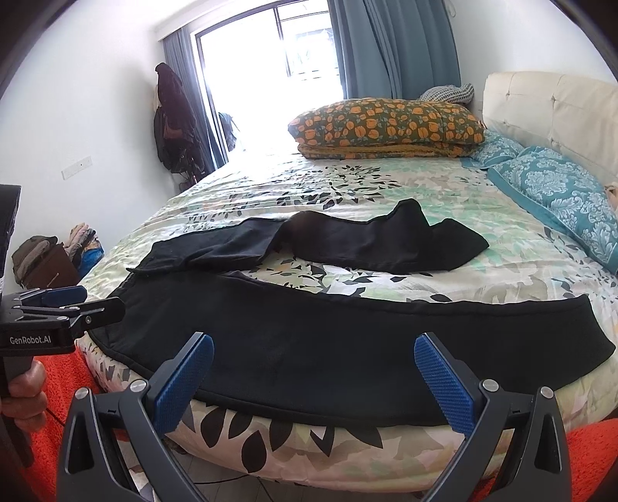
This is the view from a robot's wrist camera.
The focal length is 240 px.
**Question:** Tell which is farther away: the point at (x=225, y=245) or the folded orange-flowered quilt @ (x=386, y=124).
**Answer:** The folded orange-flowered quilt @ (x=386, y=124) is more distant.

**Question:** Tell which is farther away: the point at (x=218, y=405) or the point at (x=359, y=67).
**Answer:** The point at (x=359, y=67) is more distant.

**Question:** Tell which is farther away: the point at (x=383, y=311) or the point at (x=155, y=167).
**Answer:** The point at (x=155, y=167) is more distant.

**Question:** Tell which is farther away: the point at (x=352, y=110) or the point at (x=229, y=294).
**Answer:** The point at (x=352, y=110) is more distant.

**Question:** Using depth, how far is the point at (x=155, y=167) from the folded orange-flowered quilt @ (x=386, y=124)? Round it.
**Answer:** Around 242cm, point to point.

